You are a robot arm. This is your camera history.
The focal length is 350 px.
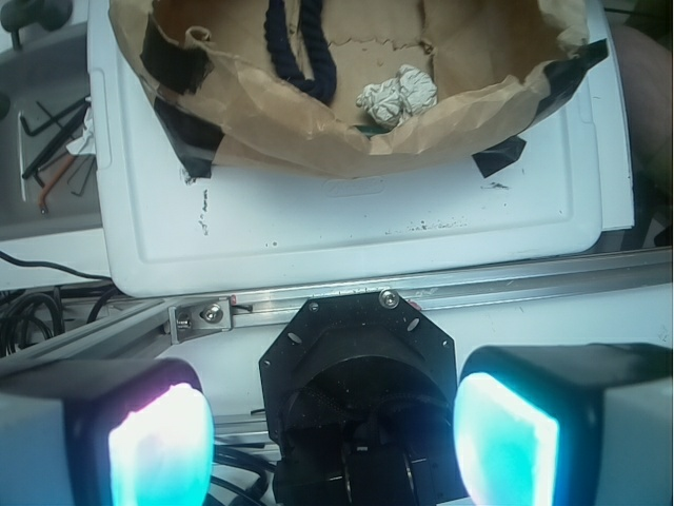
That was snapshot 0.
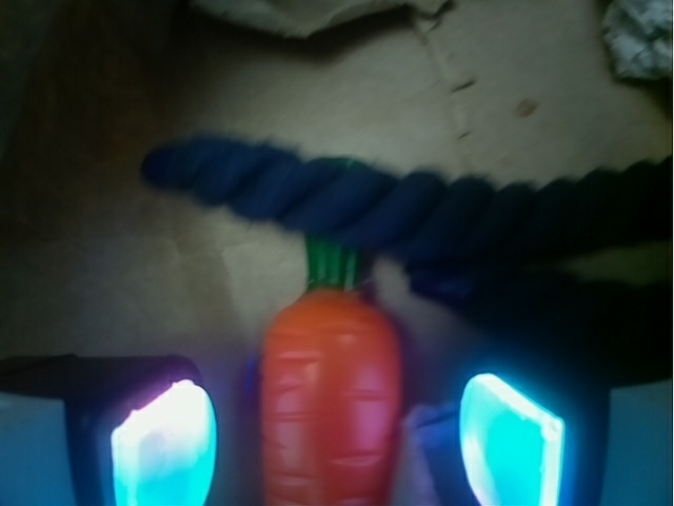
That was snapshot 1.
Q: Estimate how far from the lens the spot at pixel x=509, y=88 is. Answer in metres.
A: Maybe 0.101 m.
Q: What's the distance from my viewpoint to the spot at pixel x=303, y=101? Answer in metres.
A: About 0.122 m.
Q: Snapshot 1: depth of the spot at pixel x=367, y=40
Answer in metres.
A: 0.115 m, roughly.
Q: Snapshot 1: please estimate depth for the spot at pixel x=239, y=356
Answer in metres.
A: Somewhere near 0.119 m.
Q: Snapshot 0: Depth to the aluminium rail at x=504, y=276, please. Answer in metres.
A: It's 0.288 m away.
